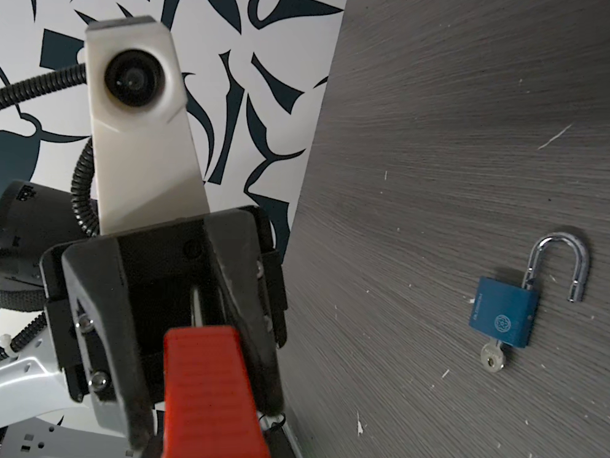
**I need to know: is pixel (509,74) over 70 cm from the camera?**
No.

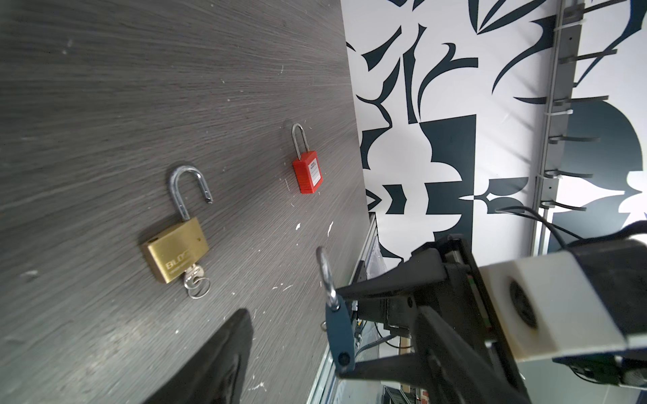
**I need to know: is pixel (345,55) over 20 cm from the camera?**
Yes.

